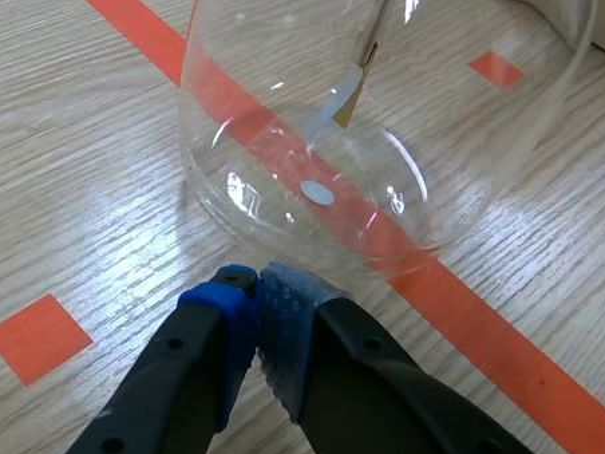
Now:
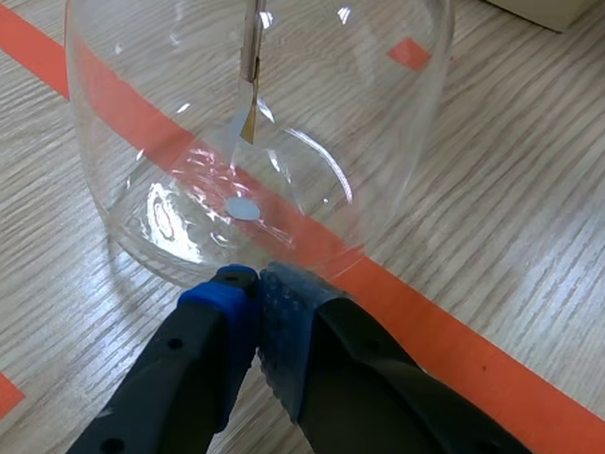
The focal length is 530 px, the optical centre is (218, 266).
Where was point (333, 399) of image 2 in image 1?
on the gripper
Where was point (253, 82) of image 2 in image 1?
[364, 67]
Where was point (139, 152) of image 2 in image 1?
[225, 121]
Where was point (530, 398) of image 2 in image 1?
[585, 417]
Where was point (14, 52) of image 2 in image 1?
[98, 5]
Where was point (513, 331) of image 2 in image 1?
[573, 350]
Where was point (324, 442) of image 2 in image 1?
on the gripper
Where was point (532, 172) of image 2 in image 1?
[601, 200]
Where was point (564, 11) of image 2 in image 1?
out of view
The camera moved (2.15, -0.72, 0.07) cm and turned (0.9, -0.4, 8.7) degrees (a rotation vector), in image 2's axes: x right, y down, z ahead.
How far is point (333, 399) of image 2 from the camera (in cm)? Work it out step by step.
Match in image 1: it moves with the camera, so can't triangulate
Estimated depth ≈ 9.3 cm
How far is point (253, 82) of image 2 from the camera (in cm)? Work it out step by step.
Match in image 1: (364, 67)
Lens distortion: small
Without the rotation = (364, 67) rotated by (-0.9, 0.4, -8.7) degrees = (336, 56)
Disparity in x = 336 - 253 = 83 px
Pixels from centre = 336 - 218 = 118 px
Depth = (focal length × move right - pixels from centre × move ahead) / disparity = (530 × 2.15 - 118 × 0.07) / 83 = (1139.5 - 8.26) / 83 = 1131.24 / 83 = 13.6 cm
